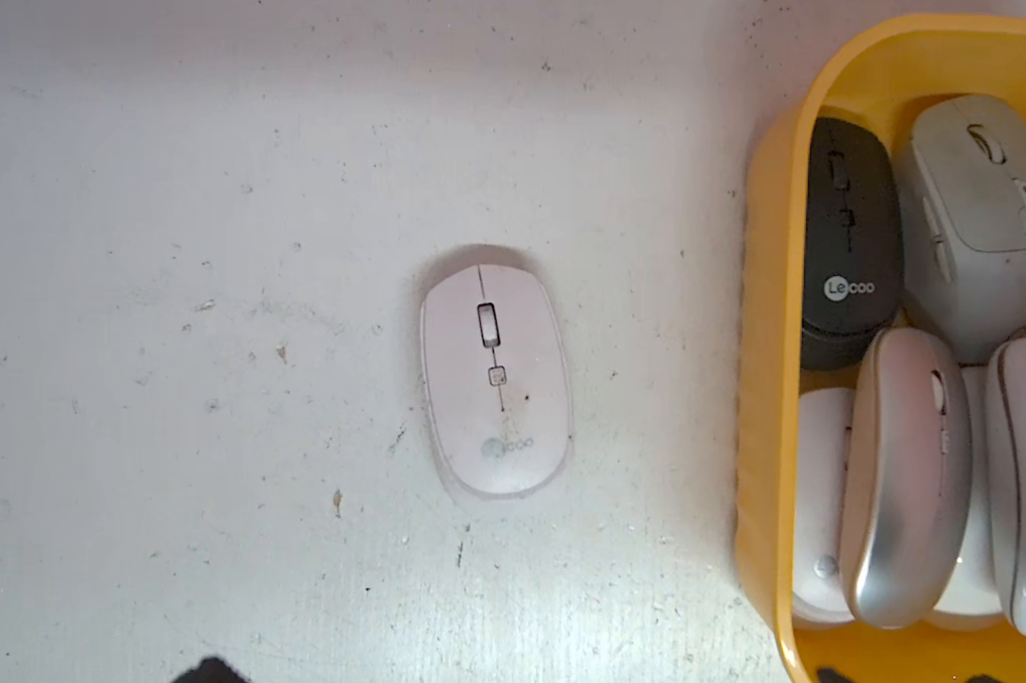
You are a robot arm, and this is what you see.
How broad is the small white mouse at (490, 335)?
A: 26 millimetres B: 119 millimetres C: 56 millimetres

C: 56 millimetres

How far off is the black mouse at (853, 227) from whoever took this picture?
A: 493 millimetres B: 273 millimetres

B: 273 millimetres

